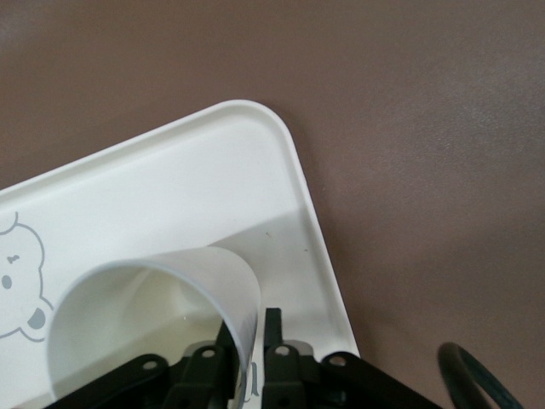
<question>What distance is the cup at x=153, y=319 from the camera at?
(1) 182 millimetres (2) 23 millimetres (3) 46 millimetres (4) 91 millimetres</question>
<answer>(1)</answer>
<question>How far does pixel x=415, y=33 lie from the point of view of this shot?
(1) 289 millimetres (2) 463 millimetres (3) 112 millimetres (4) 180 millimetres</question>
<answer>(4)</answer>
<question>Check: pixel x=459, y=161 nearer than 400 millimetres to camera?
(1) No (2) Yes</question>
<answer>(2)</answer>
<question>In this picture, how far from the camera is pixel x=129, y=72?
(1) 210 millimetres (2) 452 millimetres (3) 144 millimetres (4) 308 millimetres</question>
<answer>(1)</answer>
